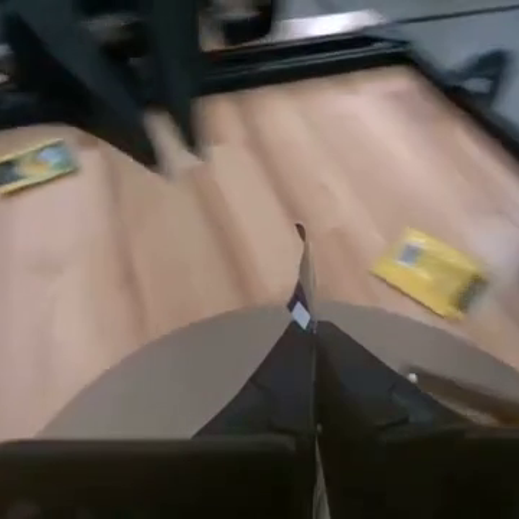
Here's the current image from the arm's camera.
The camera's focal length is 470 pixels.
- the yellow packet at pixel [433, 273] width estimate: 2.9in
